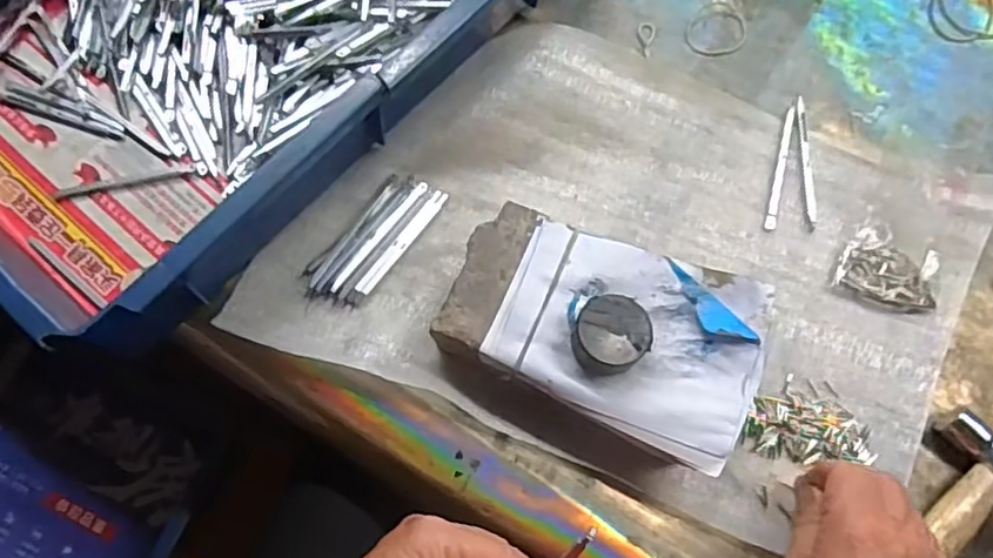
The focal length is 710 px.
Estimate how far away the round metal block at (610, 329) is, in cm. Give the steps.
Edges: (570, 335), (653, 335)
Real span ≈ 4.3 cm
Span in the image = 653 - 570 = 83 px
Depth = focal length · real span / span in the image = 710 · 4.3 / 83 = 36.8 cm
